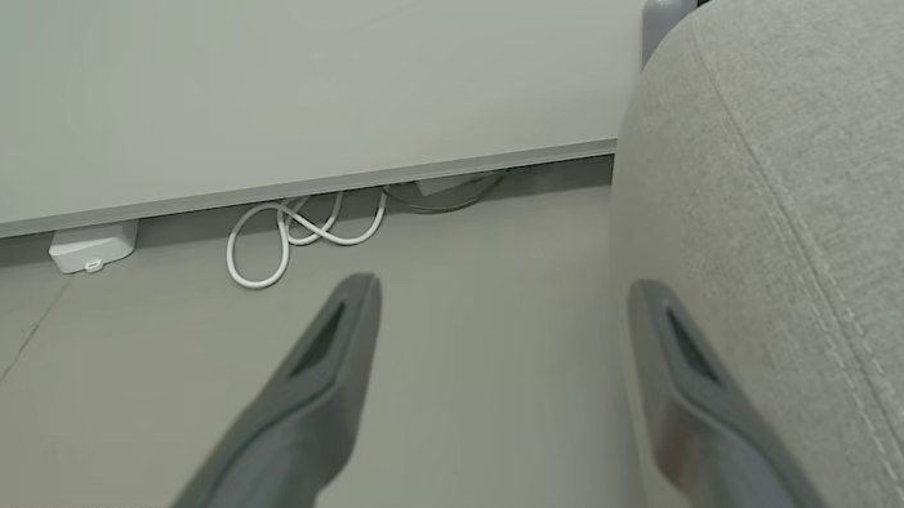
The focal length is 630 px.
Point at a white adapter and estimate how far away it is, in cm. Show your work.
Position in the image: (90, 246)
Opposite edges: (51, 255), (135, 243)
Apparent size = sqrt((135 - 51)^2 + (255 - 243)^2) = 85 px
Physical size: about 9.8 cm
Distance = focal length * physical size / apparent size = 630 * 9.8 / 85 = 72.6 cm
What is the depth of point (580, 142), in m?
0.721
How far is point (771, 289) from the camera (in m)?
0.208
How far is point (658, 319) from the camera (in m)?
0.092
